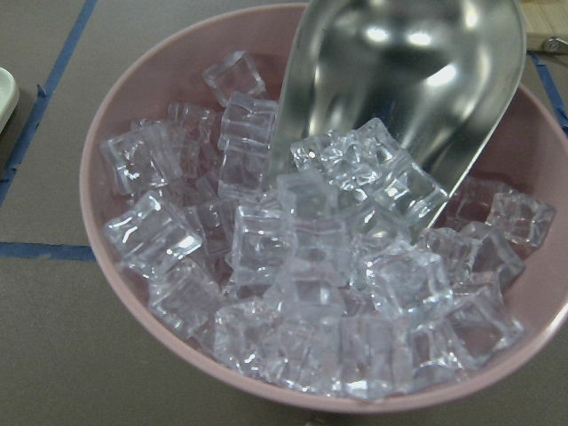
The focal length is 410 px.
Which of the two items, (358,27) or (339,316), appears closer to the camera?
(339,316)

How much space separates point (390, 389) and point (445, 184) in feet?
0.355

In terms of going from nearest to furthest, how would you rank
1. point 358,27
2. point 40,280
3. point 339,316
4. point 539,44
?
point 339,316 → point 358,27 → point 40,280 → point 539,44

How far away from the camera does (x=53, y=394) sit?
0.683 feet

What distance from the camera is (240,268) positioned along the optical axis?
17.8cm

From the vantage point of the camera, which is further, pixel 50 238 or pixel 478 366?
pixel 50 238

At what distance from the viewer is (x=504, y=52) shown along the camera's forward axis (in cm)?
18.8

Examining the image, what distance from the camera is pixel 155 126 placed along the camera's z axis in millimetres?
199

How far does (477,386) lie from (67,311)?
0.208 metres

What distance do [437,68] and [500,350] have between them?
132 mm

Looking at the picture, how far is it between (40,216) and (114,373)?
115 millimetres

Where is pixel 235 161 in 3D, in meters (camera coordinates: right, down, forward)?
(-0.025, -0.027, 0.211)

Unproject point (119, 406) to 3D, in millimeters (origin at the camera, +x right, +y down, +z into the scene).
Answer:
(-83, 96, 207)

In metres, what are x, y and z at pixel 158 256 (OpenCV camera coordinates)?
(-0.051, 0.017, 0.166)

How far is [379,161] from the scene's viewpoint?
203mm

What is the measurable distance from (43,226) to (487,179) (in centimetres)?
25.9

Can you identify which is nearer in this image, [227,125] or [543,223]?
[543,223]

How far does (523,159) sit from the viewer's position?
7.68 inches

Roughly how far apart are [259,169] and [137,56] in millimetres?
200

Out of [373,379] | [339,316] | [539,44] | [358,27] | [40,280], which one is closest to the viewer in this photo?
[373,379]

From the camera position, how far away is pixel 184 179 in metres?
0.202

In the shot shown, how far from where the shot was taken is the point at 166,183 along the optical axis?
0.633ft

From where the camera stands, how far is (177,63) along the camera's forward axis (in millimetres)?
206
